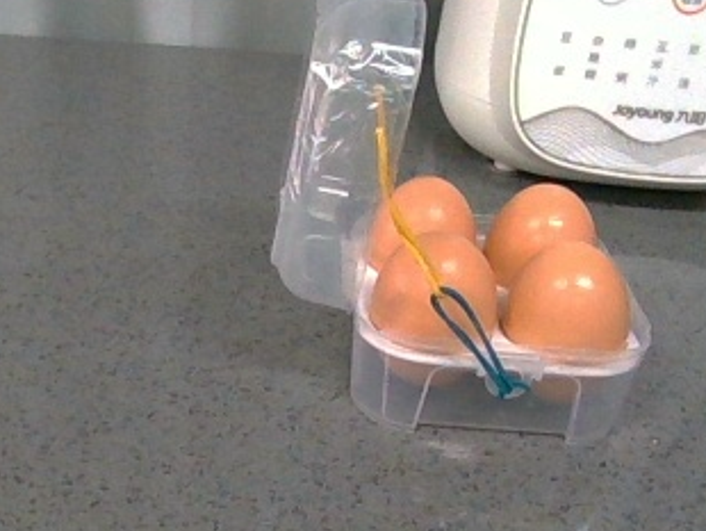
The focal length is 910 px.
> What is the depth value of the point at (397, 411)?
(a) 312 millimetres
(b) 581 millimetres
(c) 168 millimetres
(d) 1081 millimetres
a
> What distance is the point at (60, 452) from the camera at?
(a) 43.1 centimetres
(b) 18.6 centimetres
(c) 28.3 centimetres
c
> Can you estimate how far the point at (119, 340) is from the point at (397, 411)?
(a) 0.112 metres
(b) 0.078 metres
a
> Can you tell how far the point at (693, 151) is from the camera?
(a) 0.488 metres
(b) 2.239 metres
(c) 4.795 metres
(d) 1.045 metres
a
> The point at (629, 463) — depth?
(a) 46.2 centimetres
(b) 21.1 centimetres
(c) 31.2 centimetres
c
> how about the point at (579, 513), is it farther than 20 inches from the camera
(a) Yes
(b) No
b
